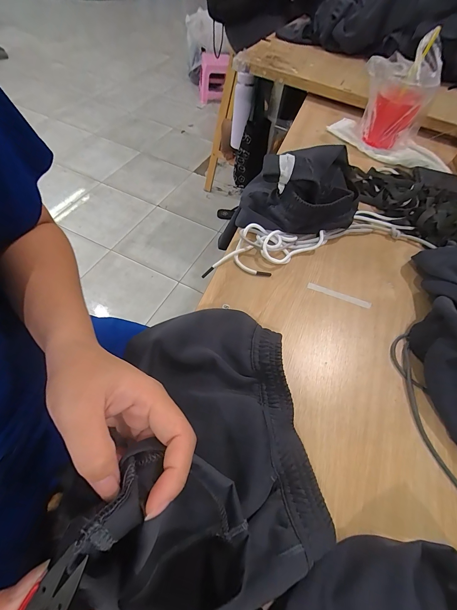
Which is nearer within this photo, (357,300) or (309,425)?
(309,425)

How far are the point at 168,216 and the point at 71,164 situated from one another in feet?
2.828

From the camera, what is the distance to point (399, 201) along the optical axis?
1.748 ft

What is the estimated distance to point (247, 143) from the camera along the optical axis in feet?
3.525

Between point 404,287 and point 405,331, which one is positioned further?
point 404,287

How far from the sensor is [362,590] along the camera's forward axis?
0.227m

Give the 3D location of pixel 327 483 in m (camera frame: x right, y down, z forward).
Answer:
(0.106, 0.190, 0.302)

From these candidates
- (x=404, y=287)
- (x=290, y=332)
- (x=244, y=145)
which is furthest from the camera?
(x=244, y=145)

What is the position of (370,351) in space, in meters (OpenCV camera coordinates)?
(0.196, 0.064, 0.390)

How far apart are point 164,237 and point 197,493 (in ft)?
4.806

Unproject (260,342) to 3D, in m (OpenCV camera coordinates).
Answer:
(0.038, 0.045, 0.341)

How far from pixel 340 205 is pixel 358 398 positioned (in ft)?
0.982

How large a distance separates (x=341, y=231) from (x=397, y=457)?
35.6cm

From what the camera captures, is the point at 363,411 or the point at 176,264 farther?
the point at 176,264

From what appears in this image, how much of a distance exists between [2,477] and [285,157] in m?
0.549

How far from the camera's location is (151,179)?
6.039 ft

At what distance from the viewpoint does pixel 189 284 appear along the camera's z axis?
137.1cm

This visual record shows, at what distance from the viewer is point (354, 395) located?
356 mm

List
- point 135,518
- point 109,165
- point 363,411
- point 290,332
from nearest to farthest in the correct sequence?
point 135,518, point 363,411, point 290,332, point 109,165

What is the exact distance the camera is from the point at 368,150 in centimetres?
67.3

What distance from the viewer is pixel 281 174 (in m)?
0.456

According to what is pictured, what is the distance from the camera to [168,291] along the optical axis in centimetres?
135.0

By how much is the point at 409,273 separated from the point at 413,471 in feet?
0.999
